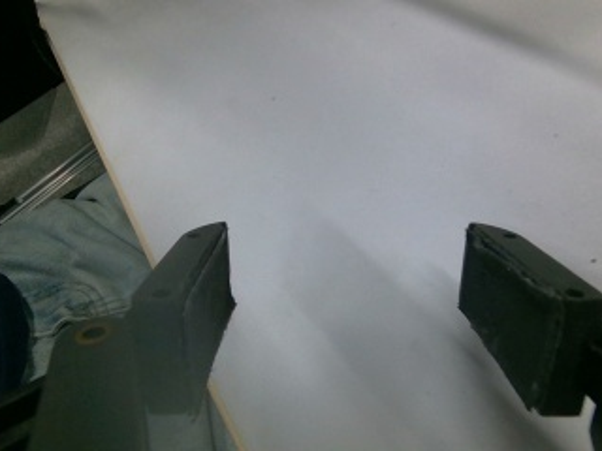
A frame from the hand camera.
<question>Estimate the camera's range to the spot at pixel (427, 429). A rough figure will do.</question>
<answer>10cm</answer>
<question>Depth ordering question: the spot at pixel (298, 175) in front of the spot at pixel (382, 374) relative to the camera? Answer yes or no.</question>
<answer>no</answer>
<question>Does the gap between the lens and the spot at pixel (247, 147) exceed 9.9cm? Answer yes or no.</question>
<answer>yes</answer>
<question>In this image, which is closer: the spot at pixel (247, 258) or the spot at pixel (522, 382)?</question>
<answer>the spot at pixel (522, 382)</answer>
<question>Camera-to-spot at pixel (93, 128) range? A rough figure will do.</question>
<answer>21cm</answer>
